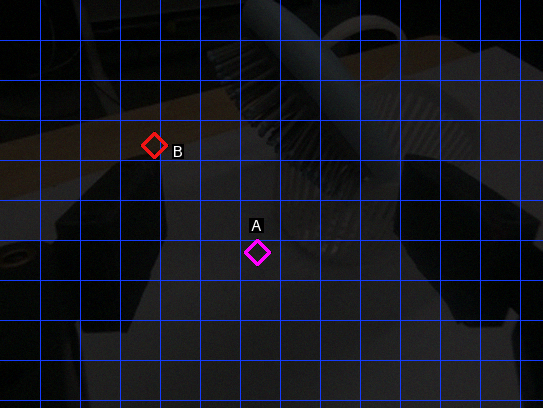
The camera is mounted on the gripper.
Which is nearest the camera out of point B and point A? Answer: point A
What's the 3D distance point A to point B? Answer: about 6.7 inches
